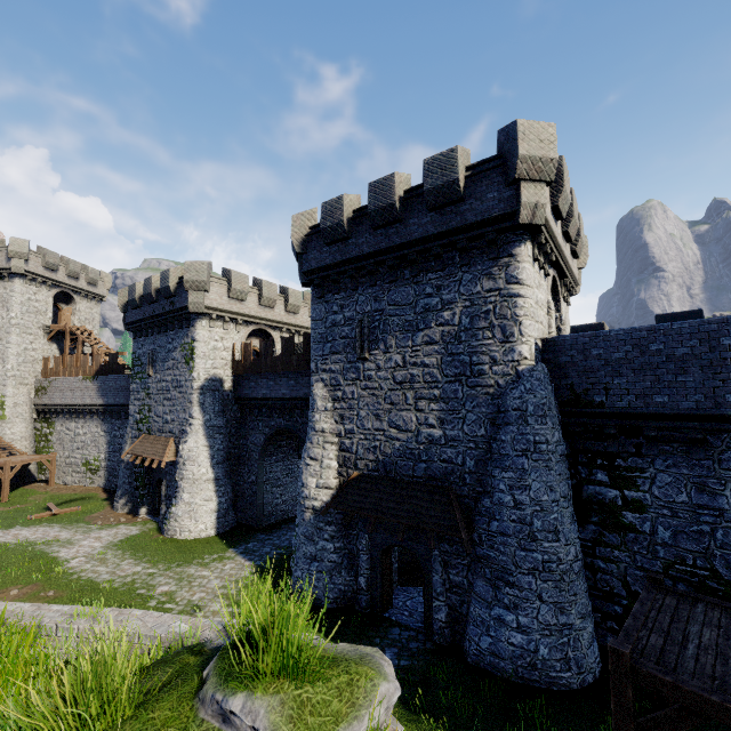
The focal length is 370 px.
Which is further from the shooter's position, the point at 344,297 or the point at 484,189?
the point at 344,297

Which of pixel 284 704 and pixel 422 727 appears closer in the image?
pixel 284 704

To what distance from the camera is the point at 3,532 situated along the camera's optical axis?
23.2 meters

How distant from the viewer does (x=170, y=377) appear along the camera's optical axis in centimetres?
2517

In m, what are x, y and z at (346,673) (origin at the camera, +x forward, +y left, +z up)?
(3.50, 0.18, -2.95)

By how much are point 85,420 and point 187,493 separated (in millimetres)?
19331

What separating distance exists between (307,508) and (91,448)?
93.7 feet

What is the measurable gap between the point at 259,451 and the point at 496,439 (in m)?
16.6

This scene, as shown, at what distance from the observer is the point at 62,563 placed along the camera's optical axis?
726 inches

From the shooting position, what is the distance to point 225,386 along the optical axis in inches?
983

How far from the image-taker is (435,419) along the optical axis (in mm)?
13414

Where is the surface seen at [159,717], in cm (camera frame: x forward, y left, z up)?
(337, 190, -325)

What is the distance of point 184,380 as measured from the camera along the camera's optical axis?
24078 mm

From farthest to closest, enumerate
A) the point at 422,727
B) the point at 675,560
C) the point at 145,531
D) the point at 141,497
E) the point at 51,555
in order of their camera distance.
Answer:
the point at 141,497
the point at 145,531
the point at 51,555
the point at 675,560
the point at 422,727

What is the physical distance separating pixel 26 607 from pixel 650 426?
1497cm

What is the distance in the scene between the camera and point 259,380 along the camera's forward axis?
78.3 ft

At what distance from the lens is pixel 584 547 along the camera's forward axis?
39.6 ft

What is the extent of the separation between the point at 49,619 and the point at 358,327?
1231 cm

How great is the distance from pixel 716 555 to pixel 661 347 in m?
5.74

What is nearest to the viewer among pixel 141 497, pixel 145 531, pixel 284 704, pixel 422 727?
pixel 284 704

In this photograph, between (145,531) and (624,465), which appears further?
(145,531)

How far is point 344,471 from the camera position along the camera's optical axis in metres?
15.8

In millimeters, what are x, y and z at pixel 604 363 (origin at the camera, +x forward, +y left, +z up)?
(11508, -7534, 54)
